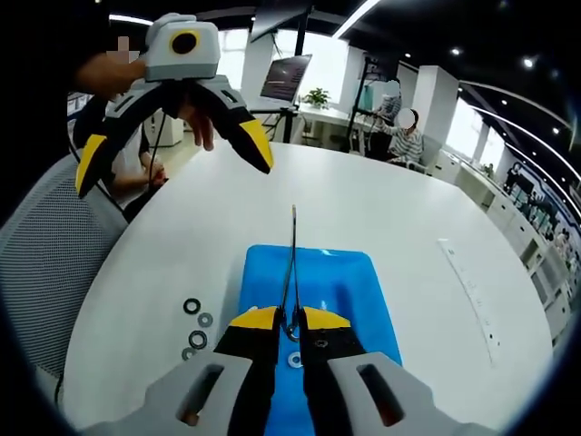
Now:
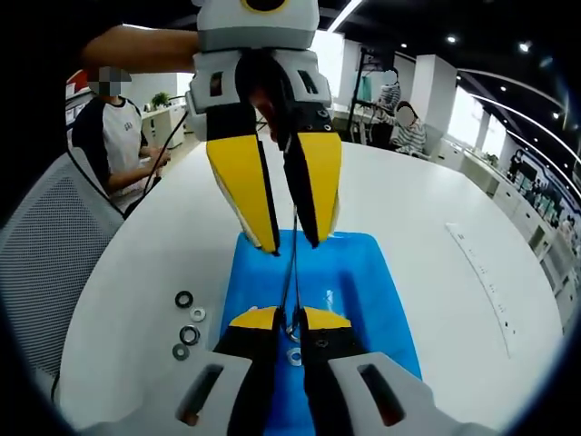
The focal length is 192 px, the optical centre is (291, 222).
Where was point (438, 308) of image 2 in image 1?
[425, 320]
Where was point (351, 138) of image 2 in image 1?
[350, 145]
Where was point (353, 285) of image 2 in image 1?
[347, 297]
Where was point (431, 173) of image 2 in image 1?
[426, 187]
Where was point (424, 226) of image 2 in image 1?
[416, 242]
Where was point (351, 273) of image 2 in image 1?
[346, 287]
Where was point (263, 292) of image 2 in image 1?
[266, 298]
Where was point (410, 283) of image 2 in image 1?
[399, 296]
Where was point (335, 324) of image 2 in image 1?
on the gripper
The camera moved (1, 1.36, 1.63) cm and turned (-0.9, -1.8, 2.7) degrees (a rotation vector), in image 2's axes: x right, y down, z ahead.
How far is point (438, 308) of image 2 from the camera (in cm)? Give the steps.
Same point in image 1: (425, 320)
Lens distortion: too large to triangulate
Depth: about 15.9 cm
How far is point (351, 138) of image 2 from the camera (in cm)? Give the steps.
Same point in image 1: (350, 145)
Lens distortion: too large to triangulate
Depth: about 200.4 cm
